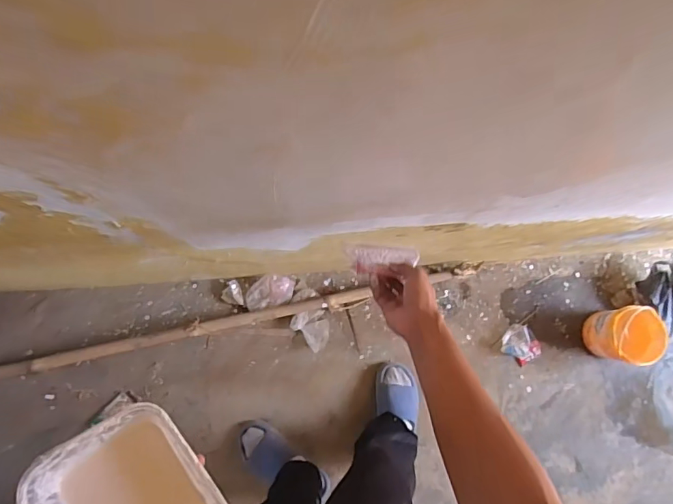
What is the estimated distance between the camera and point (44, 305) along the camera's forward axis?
125.8 cm

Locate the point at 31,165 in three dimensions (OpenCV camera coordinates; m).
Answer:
(-0.273, -0.078, 0.417)

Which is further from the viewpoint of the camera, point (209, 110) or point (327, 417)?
point (327, 417)

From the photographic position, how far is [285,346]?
4.319ft

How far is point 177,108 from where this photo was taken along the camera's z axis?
1.098ft

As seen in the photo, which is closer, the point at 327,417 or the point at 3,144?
the point at 3,144

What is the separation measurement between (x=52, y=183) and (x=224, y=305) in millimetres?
868

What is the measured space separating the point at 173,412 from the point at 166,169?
0.962 m

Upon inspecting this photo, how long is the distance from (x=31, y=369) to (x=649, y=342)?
62.94 inches

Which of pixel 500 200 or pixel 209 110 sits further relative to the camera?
pixel 500 200

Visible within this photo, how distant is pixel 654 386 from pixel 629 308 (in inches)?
11.97

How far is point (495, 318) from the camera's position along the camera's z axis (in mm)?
1357

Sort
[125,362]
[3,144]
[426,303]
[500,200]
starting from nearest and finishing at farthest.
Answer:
[3,144]
[426,303]
[500,200]
[125,362]

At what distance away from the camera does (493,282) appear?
54.14 inches

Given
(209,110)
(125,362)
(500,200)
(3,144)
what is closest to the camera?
(209,110)

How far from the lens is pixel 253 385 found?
1.292m

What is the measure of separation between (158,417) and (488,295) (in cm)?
115.0

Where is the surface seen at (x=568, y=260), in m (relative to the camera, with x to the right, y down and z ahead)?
(0.691, 0.026, 1.384)

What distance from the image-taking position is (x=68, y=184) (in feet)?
1.569

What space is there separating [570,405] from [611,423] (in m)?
0.126

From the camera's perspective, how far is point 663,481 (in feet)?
4.265

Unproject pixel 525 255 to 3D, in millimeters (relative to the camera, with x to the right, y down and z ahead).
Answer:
(560, 10, 1378)

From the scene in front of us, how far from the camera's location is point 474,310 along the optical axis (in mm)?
1364
